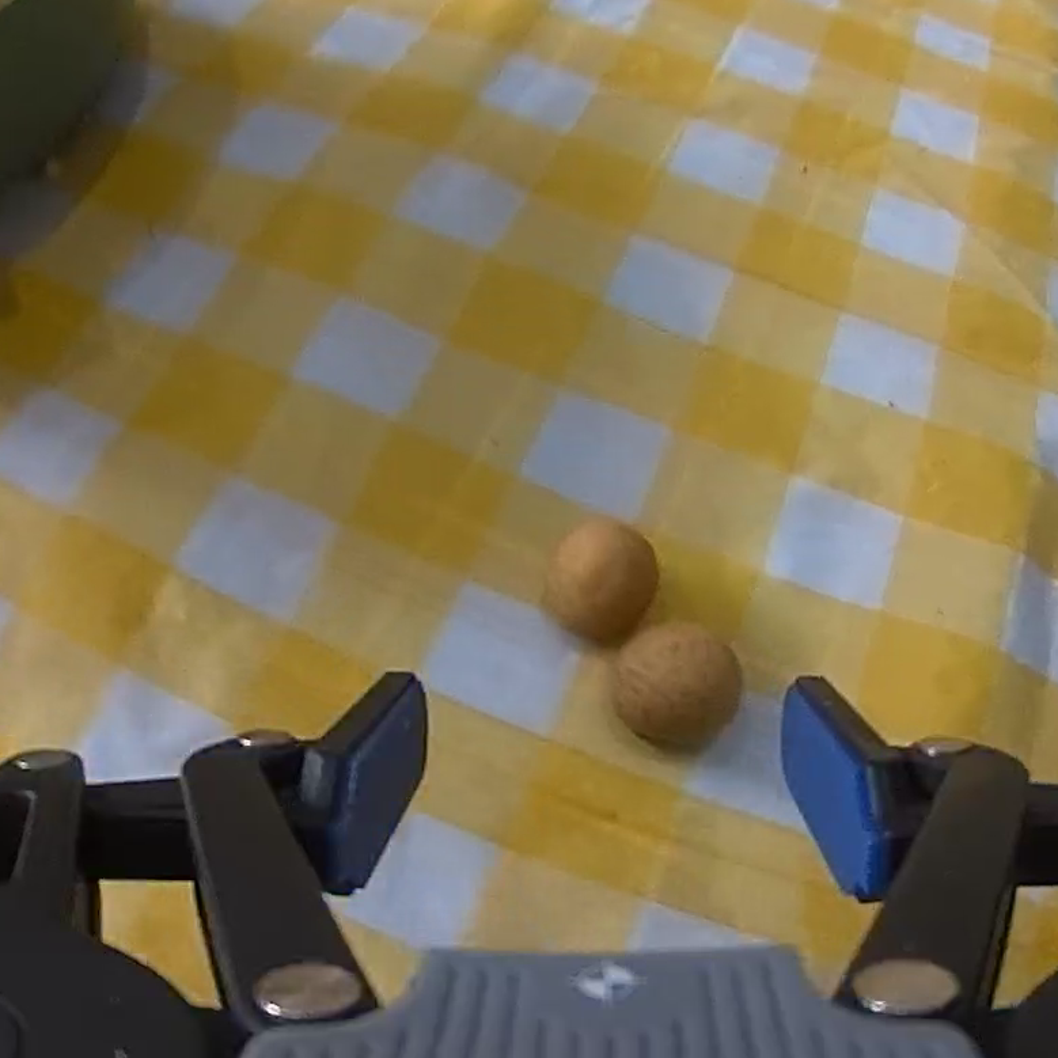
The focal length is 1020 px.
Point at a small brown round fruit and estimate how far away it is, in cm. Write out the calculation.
Pixel: (598, 586)
Opposite edges: (574, 632), (628, 525)
Apparent span = √((628 - 574)² + (632 - 525)²) = 120 px
True span ≈ 2.6 cm
Distance = focal length · true span / apparent span = 1020 · 2.6 / 120 = 22.1 cm
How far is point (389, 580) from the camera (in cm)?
22.7
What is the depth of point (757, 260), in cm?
28.7
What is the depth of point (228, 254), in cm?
26.3
